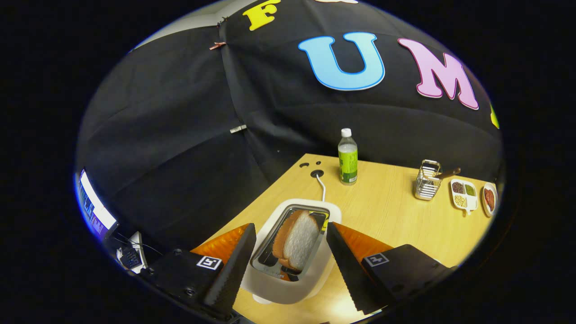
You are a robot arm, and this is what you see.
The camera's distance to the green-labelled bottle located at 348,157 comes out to 42.8 centimetres.
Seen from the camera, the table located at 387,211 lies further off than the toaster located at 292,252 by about 19.2 centimetres.
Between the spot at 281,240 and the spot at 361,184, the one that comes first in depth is the spot at 281,240.
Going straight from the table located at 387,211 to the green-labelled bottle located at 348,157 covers 21.9 centimetres.
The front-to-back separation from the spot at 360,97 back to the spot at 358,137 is 11.1 centimetres.
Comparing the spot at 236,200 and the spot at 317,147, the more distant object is the spot at 236,200.
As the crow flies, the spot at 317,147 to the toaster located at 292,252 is 63.7 centimetres.
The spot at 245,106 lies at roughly 73.5 centimetres from the camera.
